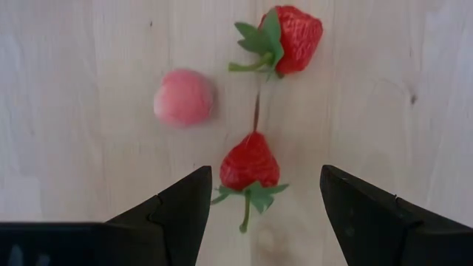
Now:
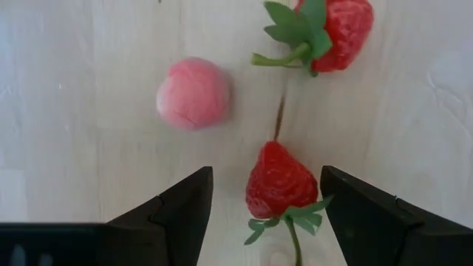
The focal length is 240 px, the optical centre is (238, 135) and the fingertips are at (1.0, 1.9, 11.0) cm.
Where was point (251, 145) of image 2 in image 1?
[234, 138]
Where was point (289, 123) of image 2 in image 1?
[264, 116]
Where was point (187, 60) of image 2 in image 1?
[177, 71]
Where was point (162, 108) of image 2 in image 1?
[158, 111]
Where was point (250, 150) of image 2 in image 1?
[233, 142]
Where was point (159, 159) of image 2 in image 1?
[156, 156]
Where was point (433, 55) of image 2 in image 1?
[373, 55]
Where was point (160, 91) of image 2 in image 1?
[155, 97]
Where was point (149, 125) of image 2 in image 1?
[147, 127]
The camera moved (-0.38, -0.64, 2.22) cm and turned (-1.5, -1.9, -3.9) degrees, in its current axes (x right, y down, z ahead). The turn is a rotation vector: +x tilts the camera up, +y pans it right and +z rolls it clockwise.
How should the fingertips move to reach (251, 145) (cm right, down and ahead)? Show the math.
In image 1: (234, 138)
Lens distortion: small
Corrected for the turn = (234, 138) rotated by (1.5, 1.9, 3.9) degrees = (242, 132)
Shift in y = 132 - 145 = -13 px
Pixels from centre = 132 - 135 = -3 px
Depth = (focal length · move down - pixels from centre · move ahead) / shift = (240 · (-0.64) - (-3) · 2.22) / (-13) = (-153.6 - (-6.66)) / (-13) = -146.94 / (-13) = 11.3 cm
Right of the camera = (x - centre x) · depth / focal length = (251 - 238) · 11.3 / 240 = 0.6 cm
Down from the camera = (y - centre y) · depth / focal length = (145 - 135) · 11.3 / 240 = 0.5 cm
From the fingertips = (right, down, depth) - fingertips = (0.6, 0.5, 11.3) - (1.0, 1.9, 11.0) = (-0.4, -1.4, 0.3) cm
Between the fingers? maybe
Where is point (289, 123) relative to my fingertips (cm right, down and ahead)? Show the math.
In image 1: (264, 116)
Lens distortion: small
Corrected for the turn = (264, 116) rotated by (1.5, 1.9, 3.9) degrees = (274, 112)
Shift in x = 274 - 289 = -15 px
Pixels from centre = 274 - 238 = 36 px
Depth = (focal length · move right - pixels from centre · move ahead) / shift = (240 · (-0.38) - 36 · 2.22) / (-15) = (-91.2 - 79.92) / (-15) = -171.12 / (-15) = 11.4 cm
Right of the camera = (x - centre x) · depth / focal length = (289 - 238) · 11.4 / 240 = 2.4 cm
Down from the camera = (y - centre y) · depth / focal length = (123 - 135) · 11.4 / 240 = -0.6 cm
From the fingertips = (right, down, depth) - fingertips = (2.4, -0.6, 11.4) - (1.0, 1.9, 11.0) = (1.4, -2.5, 0.4) cm
Between the fingers? no
